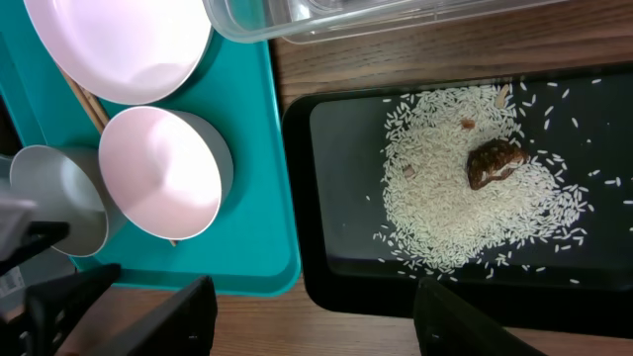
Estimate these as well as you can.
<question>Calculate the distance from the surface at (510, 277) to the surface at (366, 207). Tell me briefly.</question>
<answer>About 13.4 cm.</answer>
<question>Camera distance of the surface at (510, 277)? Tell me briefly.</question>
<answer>The camera is 26.8 cm from the surface at (510, 277).</answer>
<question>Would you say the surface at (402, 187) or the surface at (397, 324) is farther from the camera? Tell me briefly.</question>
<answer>The surface at (397, 324) lies farther out.</answer>
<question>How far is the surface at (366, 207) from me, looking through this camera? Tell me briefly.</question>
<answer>28.1 cm, roughly.</answer>
